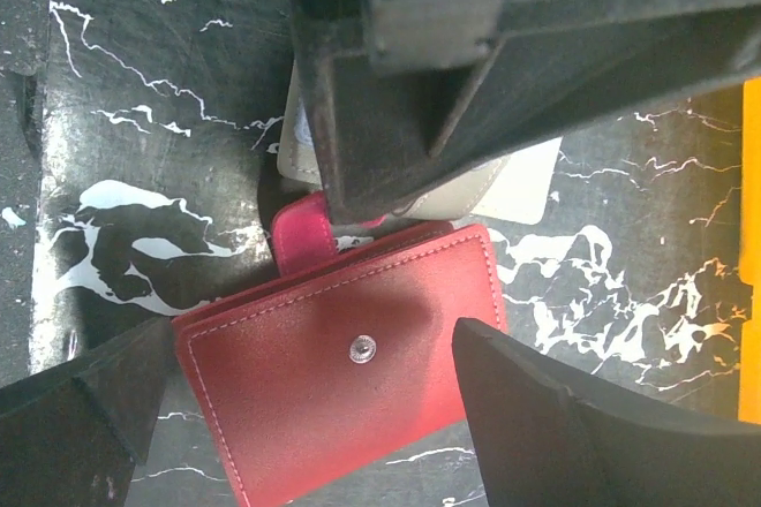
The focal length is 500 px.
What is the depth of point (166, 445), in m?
0.170
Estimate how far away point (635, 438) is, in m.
0.064
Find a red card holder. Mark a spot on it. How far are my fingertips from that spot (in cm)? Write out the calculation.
Where the fingertips would meet: pixel (311, 327), depth: about 14.9 cm
Red card holder: pixel (311, 407), depth: about 15.3 cm
Forward = object depth - fingertip depth = 15.3 - 14.9 = 0.4 cm
Right of the fingertips: about 0.0 cm
Down from the fingertips: about 2.5 cm
Total distance = sqrt(forward^2 + right^2 + down^2) = sqrt(0.4^2 + 0.0^2 + 2.5^2) = 2.5 cm
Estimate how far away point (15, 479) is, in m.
0.072
